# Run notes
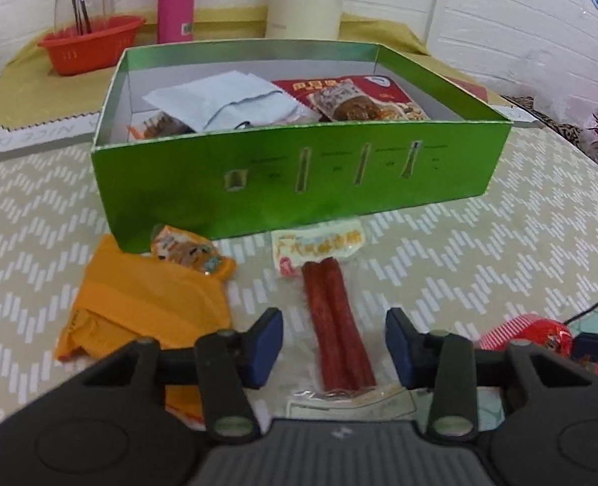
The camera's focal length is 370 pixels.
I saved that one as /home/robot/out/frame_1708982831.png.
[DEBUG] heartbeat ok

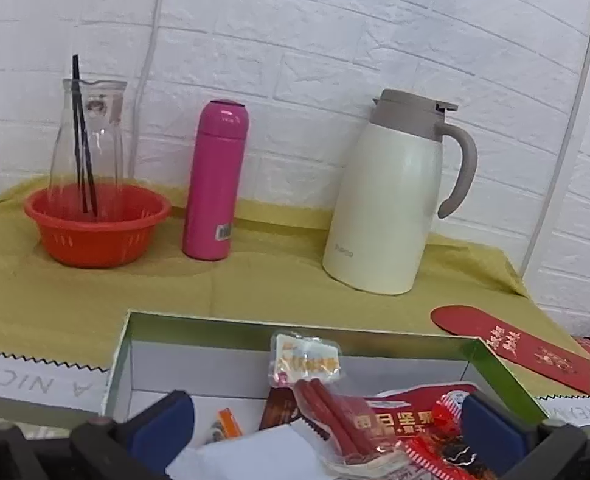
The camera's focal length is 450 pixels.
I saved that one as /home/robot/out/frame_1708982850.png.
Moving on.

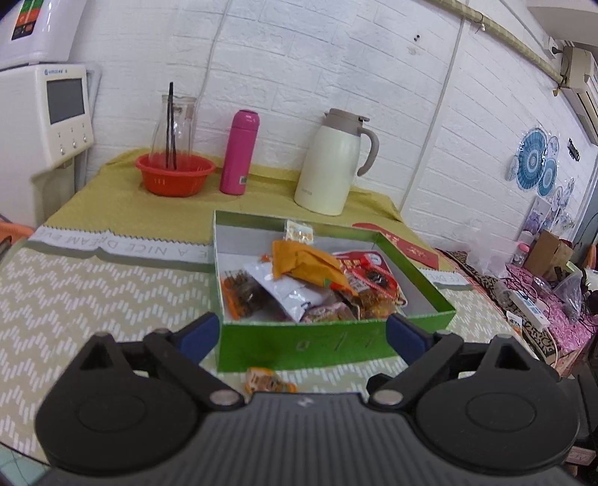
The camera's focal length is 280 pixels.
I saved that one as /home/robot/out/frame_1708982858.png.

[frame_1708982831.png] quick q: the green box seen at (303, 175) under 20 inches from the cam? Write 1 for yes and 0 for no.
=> 1
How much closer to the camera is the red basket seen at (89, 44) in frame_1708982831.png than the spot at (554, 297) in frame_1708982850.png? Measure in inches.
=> 14.0
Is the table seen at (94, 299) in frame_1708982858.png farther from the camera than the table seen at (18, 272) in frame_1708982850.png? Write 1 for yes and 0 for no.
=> 0
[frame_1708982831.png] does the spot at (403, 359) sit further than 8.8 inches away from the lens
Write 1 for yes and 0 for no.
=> 0
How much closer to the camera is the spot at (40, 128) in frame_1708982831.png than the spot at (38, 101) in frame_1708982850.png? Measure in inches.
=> 9.5
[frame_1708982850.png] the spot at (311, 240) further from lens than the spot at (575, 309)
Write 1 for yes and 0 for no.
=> 0
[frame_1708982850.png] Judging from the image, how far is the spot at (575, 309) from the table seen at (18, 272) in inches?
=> 37.2
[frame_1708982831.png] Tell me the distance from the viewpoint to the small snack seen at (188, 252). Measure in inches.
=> 7.3
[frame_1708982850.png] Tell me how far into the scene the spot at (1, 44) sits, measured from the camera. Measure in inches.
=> 20.2
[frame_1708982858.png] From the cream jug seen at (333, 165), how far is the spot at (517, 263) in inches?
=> 49.3
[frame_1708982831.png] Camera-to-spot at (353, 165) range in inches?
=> 8.3
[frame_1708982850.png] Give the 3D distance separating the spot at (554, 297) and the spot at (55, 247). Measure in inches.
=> 32.6
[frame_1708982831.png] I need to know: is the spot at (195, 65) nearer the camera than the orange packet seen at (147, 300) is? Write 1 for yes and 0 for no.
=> 0
